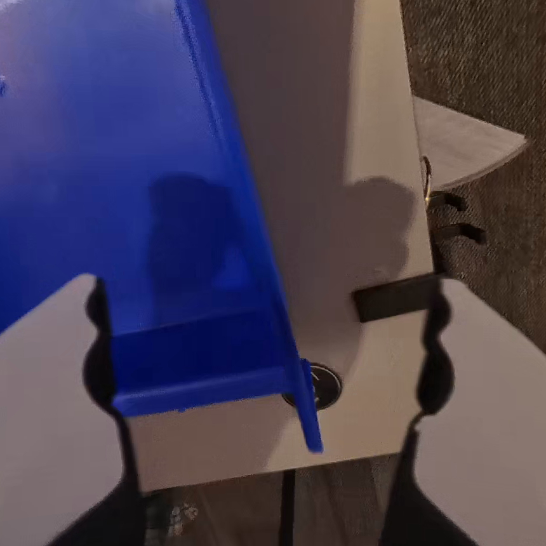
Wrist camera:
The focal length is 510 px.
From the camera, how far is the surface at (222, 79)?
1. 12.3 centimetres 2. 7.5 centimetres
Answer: 1
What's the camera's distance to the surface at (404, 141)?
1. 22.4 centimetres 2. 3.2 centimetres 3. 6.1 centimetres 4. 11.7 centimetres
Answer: 1
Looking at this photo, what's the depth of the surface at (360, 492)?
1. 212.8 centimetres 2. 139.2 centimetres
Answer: 2
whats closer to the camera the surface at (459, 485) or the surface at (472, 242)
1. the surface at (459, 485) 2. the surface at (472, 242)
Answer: 1
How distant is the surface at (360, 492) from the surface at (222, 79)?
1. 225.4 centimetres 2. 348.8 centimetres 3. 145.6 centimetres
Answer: 3
